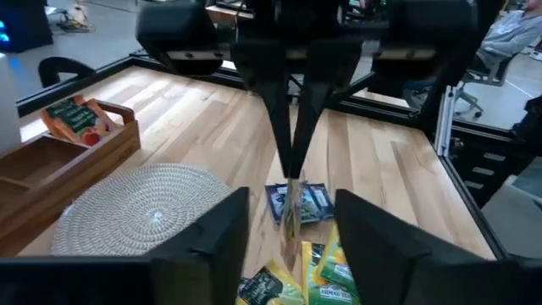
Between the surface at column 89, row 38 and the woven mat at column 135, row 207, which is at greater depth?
the surface at column 89, row 38
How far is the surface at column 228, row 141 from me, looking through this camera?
approximately 48 cm
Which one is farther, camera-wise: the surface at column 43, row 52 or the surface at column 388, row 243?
the surface at column 43, row 52
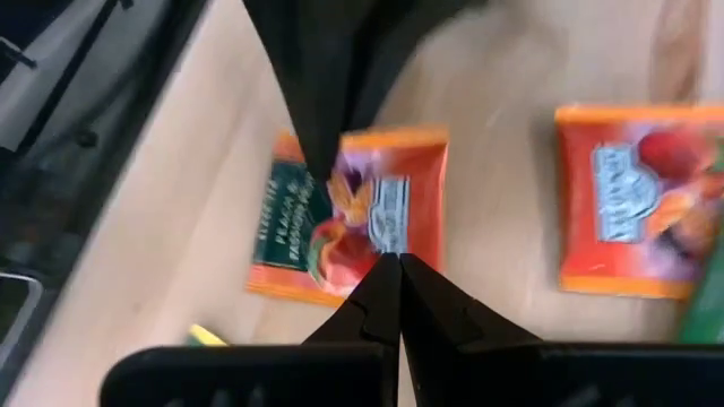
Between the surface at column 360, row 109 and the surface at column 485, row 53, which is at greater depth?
the surface at column 485, row 53
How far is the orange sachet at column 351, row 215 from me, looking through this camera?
approximately 13 cm
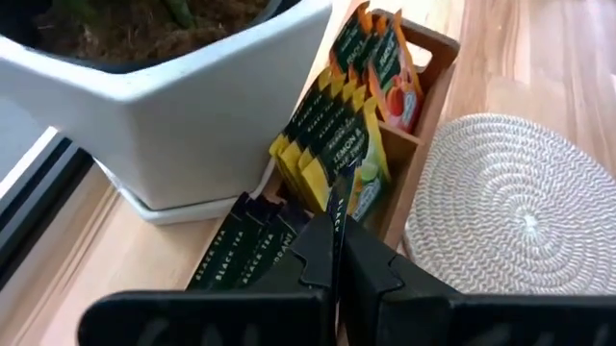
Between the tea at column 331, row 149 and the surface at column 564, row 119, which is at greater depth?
the surface at column 564, row 119
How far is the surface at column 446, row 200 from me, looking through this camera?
approximately 23 cm
